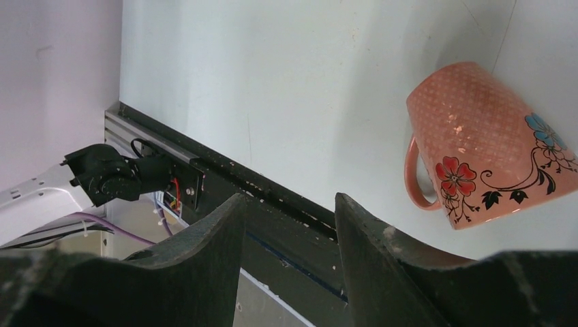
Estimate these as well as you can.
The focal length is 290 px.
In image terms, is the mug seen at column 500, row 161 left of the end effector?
No.
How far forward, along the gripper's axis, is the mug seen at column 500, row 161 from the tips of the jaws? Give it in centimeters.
The along-axis distance from the fingertips to the mug seen at column 500, row 161 works out to 2.5 centimeters.
